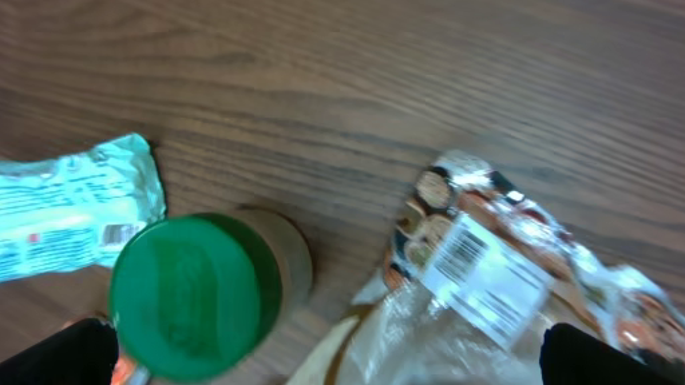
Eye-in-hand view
(1) What's the distance from my viewpoint to pixel <170, 54>? No need to be exact. Don't use digits.
Solution: twenty-six centimetres
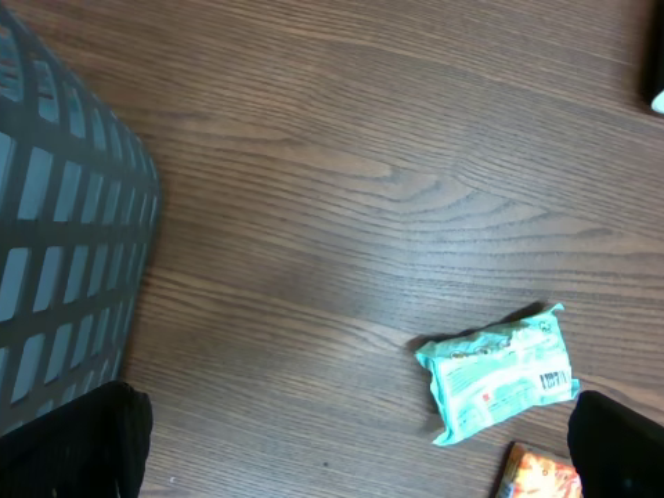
(2) What's the distance from my viewpoint to pixel <591, 306>? No need to be exact. Don't use digits.
Solution: thirty-five centimetres
